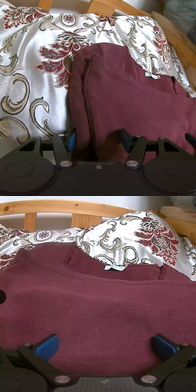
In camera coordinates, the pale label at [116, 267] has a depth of 310 mm.
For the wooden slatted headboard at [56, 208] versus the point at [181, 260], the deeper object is the wooden slatted headboard at [56, 208].
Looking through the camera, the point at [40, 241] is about 428 mm away.
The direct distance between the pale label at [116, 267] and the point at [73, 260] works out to 92 mm.
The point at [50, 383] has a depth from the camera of 54 mm.
